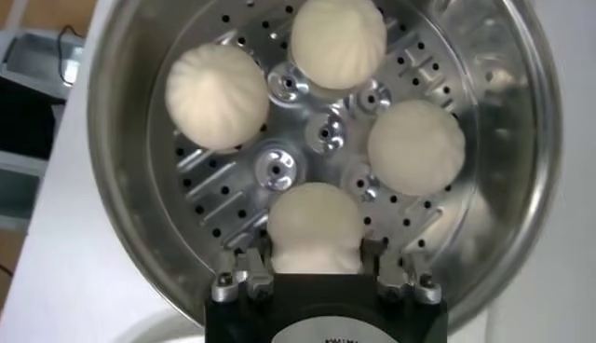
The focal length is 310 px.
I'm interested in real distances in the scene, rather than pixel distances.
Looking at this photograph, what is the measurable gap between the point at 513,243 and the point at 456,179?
7.9 cm

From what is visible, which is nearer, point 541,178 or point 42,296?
point 541,178

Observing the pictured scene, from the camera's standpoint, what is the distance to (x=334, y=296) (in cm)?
14.6

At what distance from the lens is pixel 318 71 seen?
0.765 ft

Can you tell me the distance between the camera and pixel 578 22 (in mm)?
378

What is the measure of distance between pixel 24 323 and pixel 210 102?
0.369 metres

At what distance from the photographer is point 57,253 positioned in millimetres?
362

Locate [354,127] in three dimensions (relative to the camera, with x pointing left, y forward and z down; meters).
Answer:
(-0.045, 0.262, -0.040)

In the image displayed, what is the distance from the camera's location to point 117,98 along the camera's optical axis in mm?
184

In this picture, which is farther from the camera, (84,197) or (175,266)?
(84,197)

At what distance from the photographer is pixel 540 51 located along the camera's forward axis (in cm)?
20.8

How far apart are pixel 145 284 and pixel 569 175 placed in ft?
1.840

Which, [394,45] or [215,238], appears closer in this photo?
[215,238]

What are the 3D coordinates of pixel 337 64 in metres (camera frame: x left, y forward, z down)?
(-0.026, 0.226, -0.081)

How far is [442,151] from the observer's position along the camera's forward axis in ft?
0.751

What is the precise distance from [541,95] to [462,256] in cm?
12.8

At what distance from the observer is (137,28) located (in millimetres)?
188

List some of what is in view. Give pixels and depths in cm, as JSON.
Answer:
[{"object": "tray", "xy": [321, 130], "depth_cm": 25.7}]
